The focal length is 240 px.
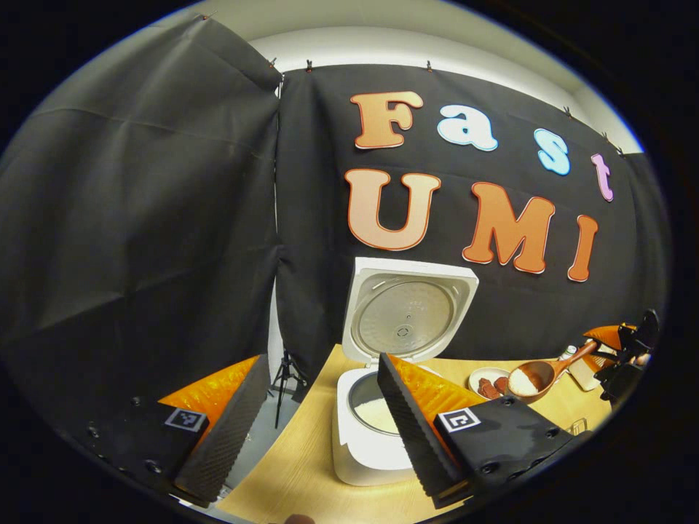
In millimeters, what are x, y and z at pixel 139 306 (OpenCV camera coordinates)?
(-461, 113, 350)

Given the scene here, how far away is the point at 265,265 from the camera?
2.821ft

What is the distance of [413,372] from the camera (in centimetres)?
11.6

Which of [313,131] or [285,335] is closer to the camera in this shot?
[313,131]

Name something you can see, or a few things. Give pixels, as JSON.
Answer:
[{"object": "white rice cooker", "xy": [366, 444]}, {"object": "wooden spoon", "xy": [532, 378]}, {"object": "wooden table", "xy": [293, 473]}]

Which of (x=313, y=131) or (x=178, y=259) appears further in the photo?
(x=313, y=131)

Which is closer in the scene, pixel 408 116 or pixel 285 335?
pixel 408 116

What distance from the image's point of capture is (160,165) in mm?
353

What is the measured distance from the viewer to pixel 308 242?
91.8 cm

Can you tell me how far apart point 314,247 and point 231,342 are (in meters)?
0.521

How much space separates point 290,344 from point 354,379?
691mm

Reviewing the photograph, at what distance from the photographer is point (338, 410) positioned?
1.030 feet

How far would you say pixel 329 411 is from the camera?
1.464 ft

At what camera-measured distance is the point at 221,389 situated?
0.089m

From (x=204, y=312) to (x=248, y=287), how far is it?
0.224 metres

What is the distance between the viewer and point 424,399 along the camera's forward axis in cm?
8.8

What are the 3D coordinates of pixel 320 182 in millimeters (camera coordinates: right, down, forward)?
(-109, -362, 875)

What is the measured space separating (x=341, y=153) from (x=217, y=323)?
0.822m
